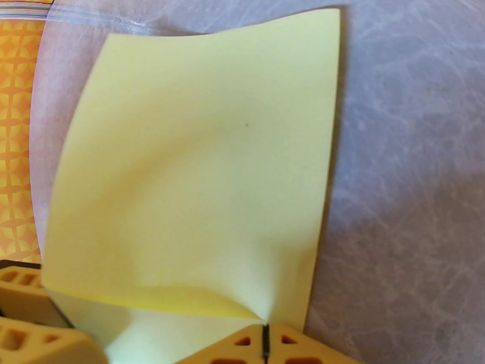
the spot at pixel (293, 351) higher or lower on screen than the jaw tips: Lower.
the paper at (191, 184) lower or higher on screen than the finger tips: Higher.
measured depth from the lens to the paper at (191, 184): 0.10 m.
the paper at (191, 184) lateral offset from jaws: Left: 0.03 m.
